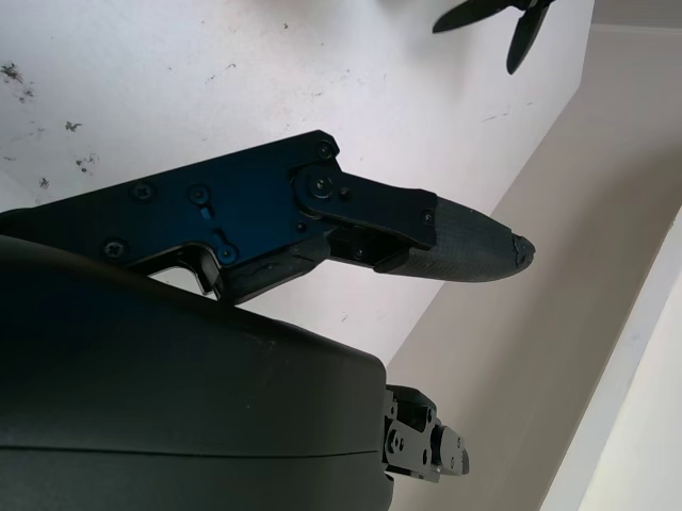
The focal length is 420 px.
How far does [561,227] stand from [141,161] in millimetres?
849

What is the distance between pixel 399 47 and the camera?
1.223 feet

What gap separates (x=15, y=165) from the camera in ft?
0.615

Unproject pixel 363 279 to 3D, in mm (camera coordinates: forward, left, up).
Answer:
(501, -16, -27)

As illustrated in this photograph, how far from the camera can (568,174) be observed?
94.5cm

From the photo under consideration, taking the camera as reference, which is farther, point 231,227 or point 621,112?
point 621,112

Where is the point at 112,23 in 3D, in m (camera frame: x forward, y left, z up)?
(0.195, 0.112, 0.110)

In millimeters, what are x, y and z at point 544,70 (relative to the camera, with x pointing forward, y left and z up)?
(703, -328, 315)

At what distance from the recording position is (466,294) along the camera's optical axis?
77.4 centimetres

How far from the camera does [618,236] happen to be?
33.39 inches

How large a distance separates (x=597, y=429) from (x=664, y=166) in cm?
65.2

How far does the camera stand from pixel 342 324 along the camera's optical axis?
506 mm

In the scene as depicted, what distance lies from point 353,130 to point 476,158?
1.039 feet

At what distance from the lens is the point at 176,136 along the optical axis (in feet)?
0.795

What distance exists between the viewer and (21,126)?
0.603 feet

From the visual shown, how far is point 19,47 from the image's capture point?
17.3 centimetres

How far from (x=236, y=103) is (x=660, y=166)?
40.21 inches

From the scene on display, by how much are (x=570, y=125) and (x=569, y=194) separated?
0.217 metres

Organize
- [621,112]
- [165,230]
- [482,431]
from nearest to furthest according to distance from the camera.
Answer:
[165,230] < [482,431] < [621,112]

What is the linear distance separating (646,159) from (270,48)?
1.000 m

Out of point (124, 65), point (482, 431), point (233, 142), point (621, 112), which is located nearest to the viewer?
point (124, 65)

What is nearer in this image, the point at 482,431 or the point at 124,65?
the point at 124,65

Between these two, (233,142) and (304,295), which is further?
(304,295)
